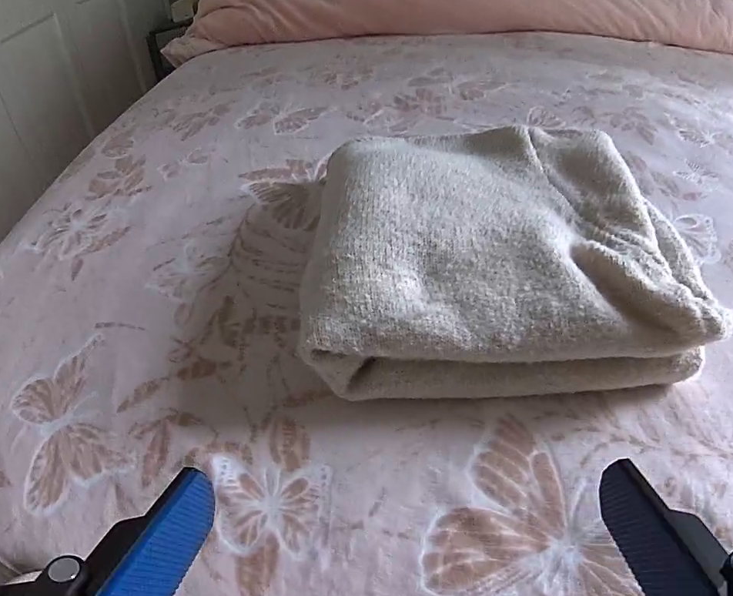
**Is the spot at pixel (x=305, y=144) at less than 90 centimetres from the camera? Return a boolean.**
true

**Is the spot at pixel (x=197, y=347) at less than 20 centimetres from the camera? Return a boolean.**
false

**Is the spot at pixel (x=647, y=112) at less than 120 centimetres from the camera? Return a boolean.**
true

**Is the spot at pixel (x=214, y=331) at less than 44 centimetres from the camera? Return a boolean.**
true

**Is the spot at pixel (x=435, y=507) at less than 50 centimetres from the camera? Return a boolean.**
true

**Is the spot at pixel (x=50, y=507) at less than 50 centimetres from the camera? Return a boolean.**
true

